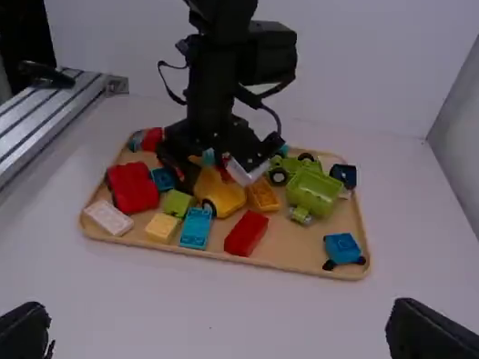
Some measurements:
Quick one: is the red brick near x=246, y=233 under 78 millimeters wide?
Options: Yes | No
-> Yes
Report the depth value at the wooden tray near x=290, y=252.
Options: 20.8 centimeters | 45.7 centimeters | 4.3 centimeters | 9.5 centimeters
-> 45.7 centimeters
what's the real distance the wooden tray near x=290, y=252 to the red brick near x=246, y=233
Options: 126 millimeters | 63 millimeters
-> 63 millimeters
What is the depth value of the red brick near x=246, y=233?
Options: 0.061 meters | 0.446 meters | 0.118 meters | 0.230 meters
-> 0.446 meters
